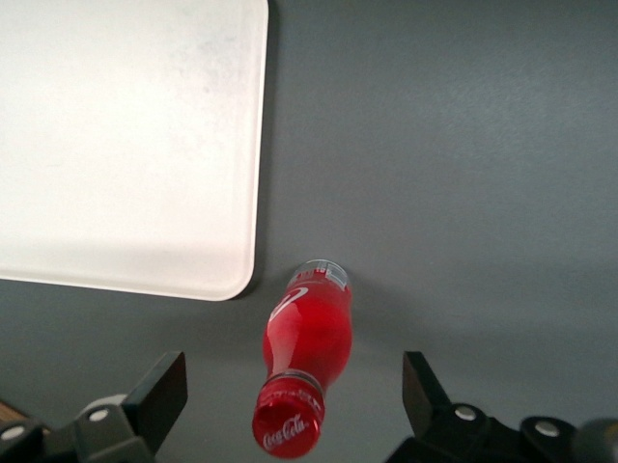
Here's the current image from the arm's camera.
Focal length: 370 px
Note to self: check how much farther point column 116, row 285 is from the camera than the bottle at pixel column 308, row 363. Answer: ~16.1 centimetres
Note to self: check how much farther point column 114, row 371 is from the camera than point column 498, row 40. Answer: ~5.0 centimetres
Work out how far point column 344, row 224 is from the camera's viewpoint. Answer: ~30.9 centimetres
Not the pixel distance, the real one: how far is point column 344, row 224 from the bottle at pixel column 308, row 363? Answer: ~16.2 centimetres
Estimate the distance from the camera to point column 414, row 78. Answer: ~29.2 centimetres
What's the camera depth reading for point column 142, row 149? Answer: ~30.9 centimetres
